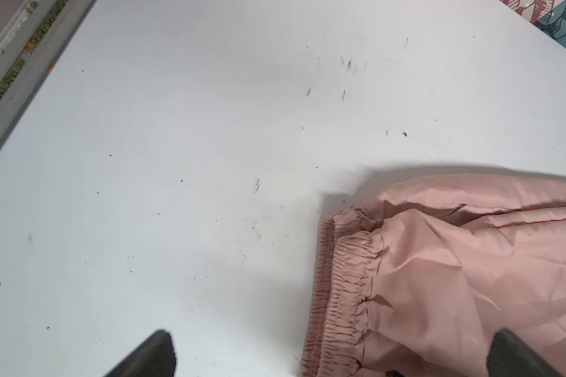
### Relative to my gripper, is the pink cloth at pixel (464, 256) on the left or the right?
Right

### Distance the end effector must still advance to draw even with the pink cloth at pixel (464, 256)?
~195mm

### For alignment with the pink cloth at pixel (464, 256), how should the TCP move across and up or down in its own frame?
Right by 143mm, down by 146mm

